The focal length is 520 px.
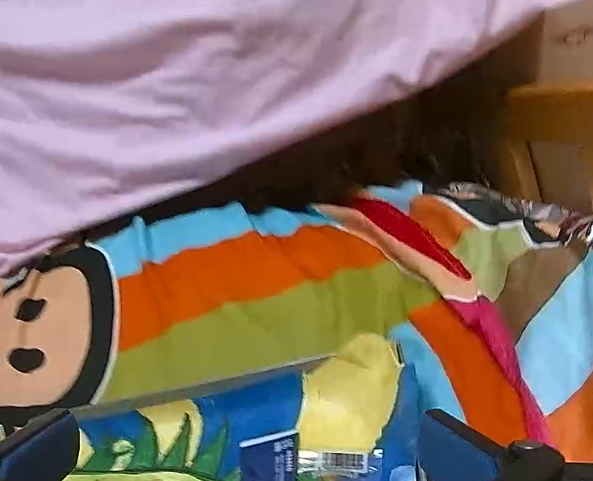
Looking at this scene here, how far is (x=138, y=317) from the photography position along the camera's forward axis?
19.31 inches

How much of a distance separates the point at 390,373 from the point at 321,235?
0.205 metres

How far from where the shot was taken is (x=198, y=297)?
477 millimetres

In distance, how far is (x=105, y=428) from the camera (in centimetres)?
42.7

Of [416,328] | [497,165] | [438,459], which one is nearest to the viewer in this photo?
[438,459]

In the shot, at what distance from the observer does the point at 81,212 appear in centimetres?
60.0

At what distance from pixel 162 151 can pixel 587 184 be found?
17.34 inches

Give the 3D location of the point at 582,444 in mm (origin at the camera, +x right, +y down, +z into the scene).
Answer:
(157, 105, 237)

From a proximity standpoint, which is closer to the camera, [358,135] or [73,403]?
[73,403]

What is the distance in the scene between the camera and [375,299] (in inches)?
17.67

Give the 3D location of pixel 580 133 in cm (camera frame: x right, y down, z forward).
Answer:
(24.7, -9.7, 40.2)

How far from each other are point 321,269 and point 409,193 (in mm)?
142

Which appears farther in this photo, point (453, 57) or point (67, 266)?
point (67, 266)

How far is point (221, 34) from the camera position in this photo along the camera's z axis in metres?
0.512

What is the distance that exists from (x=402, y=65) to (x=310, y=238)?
19.7 cm

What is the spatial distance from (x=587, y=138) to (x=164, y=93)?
43.4 centimetres

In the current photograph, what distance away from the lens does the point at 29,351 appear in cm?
50.4

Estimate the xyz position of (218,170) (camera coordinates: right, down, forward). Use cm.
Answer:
(-8.4, -7.7, 56.3)

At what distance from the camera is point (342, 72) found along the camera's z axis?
0.512 m

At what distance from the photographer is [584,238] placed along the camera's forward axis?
12.31 inches

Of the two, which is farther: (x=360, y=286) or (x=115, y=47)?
(x=115, y=47)

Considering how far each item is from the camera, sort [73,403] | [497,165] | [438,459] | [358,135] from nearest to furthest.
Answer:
[438,459] → [73,403] → [497,165] → [358,135]

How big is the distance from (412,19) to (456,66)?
6.3 cm
